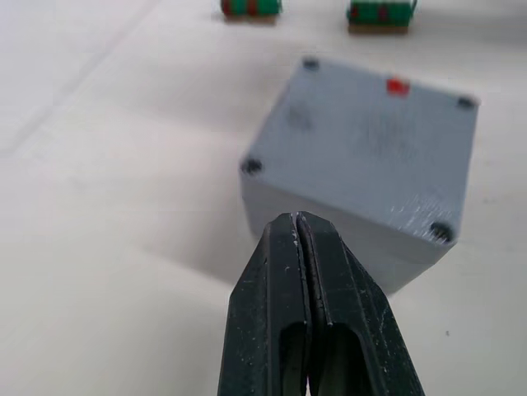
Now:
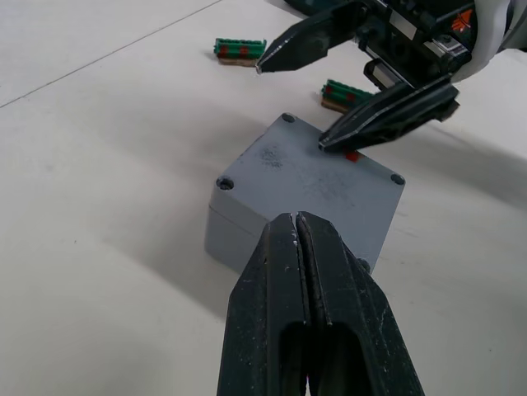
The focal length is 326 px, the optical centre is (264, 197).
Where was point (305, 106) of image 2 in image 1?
[331, 40]
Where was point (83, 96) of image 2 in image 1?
[98, 100]
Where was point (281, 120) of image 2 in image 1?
[303, 70]
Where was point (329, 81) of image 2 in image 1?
[353, 3]
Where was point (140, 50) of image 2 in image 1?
[141, 33]
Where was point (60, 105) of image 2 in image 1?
[79, 115]
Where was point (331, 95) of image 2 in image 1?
[358, 18]
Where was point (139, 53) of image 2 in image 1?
[141, 36]
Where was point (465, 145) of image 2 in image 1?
out of view
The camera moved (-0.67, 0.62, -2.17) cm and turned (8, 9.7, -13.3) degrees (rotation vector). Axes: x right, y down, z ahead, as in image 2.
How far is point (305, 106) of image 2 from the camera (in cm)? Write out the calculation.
Same point in image 1: (331, 40)
Lens distortion: small
With the camera's turn undone = (331, 40) rotated by (-8, -9.7, 13.3) degrees = (300, 108)
Parallax in x = 300 − 305 = -5 px, too small to triangulate
Depth by eye ≈ 31.1 cm
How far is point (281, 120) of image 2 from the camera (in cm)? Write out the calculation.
Same point in image 1: (303, 70)
Lens distortion: small
With the camera's turn undone = (303, 70) rotated by (-8, -9.7, 13.3) degrees = (269, 126)
Parallax in x = 269 − 281 = -12 px
Pixels from centre = 269 − 264 = 5 px
Depth = (focal length × move right − pixels from centre × move ahead) / parallax = (326 × (-0.67) − 5 × (-2.17)) / (-12) = (-218.42 − (-10.85)) / (-12) = -207.57 / (-12) = 17.3 cm
